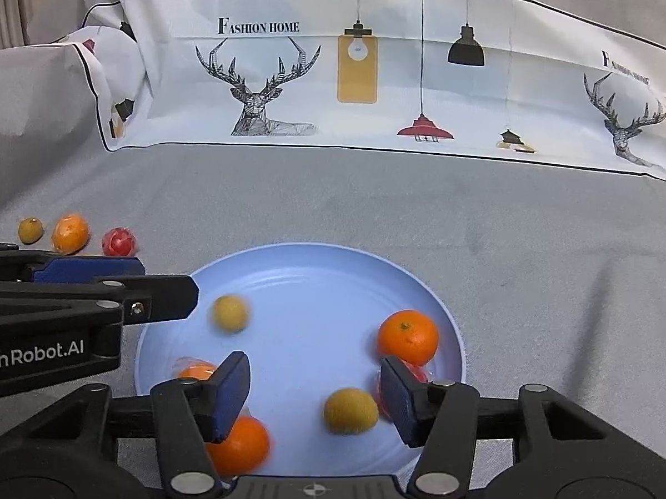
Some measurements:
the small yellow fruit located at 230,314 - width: 2.5 centimeters.
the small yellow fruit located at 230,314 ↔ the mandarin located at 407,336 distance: 11.4 centimeters.
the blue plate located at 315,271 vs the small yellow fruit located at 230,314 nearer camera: The small yellow fruit.
